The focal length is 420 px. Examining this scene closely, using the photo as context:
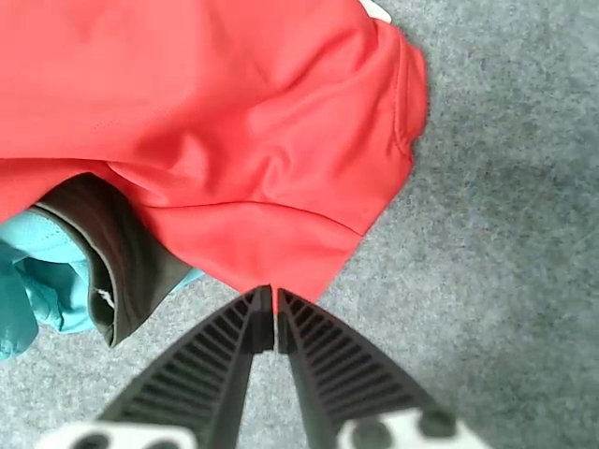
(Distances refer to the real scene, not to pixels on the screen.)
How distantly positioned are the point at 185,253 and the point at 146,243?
0.02m

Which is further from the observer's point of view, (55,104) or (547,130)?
(547,130)

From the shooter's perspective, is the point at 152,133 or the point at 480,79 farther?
the point at 480,79

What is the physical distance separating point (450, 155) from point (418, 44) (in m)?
0.06

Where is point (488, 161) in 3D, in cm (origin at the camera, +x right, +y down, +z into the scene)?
(10.3, -3.1, 22.5)

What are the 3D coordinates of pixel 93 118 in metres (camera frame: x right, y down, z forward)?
(-0.067, -0.034, 0.145)

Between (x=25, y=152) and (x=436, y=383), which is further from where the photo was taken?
(x=436, y=383)

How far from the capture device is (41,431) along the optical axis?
24.5cm

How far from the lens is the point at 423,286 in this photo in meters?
0.23

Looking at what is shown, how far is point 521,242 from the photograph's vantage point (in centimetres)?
22.8

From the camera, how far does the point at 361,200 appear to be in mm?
207

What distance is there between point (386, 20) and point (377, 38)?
31 millimetres

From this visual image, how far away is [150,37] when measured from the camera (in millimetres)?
164

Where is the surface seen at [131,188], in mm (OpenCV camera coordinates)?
(-66, -13, 177)

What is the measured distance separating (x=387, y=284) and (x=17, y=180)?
6.88 inches

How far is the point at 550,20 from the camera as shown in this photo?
21.4 cm

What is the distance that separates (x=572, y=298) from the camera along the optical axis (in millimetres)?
231

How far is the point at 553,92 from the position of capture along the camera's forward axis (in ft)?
0.72

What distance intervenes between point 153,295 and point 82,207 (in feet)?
0.18

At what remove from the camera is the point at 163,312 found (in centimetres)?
23.6

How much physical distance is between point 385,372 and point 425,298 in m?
0.15
